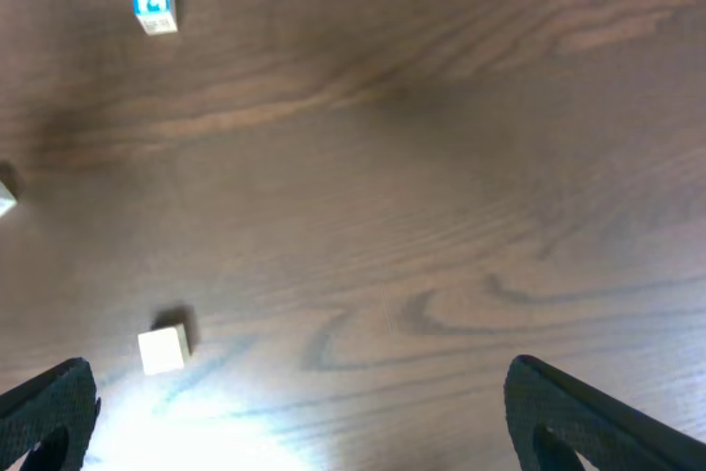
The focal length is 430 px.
The arm's lateral step to align the jaws with the block at (162, 344) is 10.4 cm left.
The photo places the block at (162, 344) at a depth of 33.2 cm.
